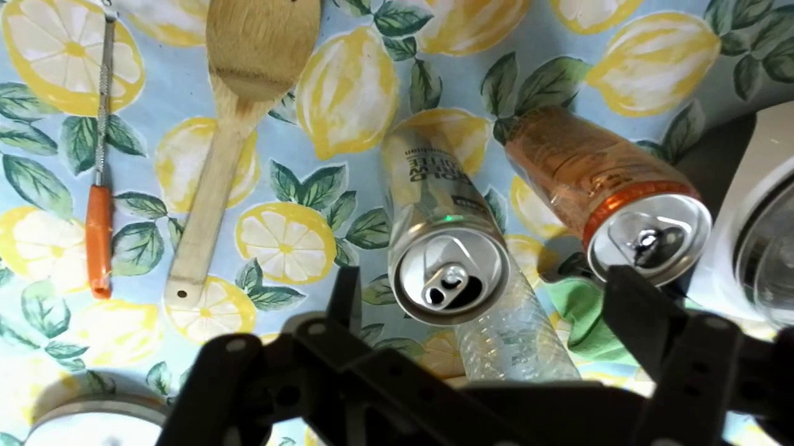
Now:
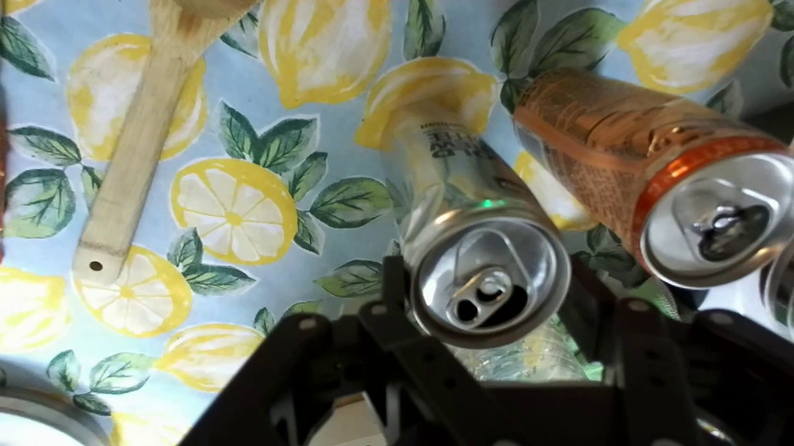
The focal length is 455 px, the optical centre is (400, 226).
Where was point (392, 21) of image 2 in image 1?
[399, 86]
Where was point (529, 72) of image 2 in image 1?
[515, 112]
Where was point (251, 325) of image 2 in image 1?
hidden
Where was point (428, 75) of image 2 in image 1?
[432, 122]
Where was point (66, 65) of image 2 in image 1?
[154, 145]
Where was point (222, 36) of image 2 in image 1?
[269, 112]
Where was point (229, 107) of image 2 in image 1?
[277, 163]
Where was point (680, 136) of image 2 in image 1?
[609, 182]
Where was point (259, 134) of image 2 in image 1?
[301, 181]
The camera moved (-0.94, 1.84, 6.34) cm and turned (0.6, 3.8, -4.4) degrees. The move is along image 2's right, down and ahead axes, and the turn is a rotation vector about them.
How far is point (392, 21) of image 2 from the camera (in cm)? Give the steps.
Same point in image 1: (399, 86)
Lens distortion: small
Corrected for the turn = (399, 86) rotated by (-0.6, -3.8, 4.4) degrees = (379, 90)
Parallax in y = 90 - 21 = 69 px
Pixels from centre = 90 - 226 = -136 px
Depth = (focal length · move down - pixels from centre · move ahead) / parallax = (455 · 1.84 - (-136) · 6.34) / 69 = (837.2 - (-862.24)) / 69 = 1699.44 / 69 = 24.6 cm
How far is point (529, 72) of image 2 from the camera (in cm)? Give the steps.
Same point in image 1: (515, 112)
Lens distortion: small
Corrected for the turn = (515, 112) rotated by (-0.6, -3.8, 4.4) degrees = (491, 127)
Parallax in y = 127 - 72 = 55 px
Pixels from centre = 127 - 226 = -99 px
Depth = (focal length · move down - pixels from centre · move ahead) / parallax = (455 · 1.84 - (-99) · 6.34) / 55 = (837.2 - (-627.66)) / 55 = 1464.86 / 55 = 26.6 cm
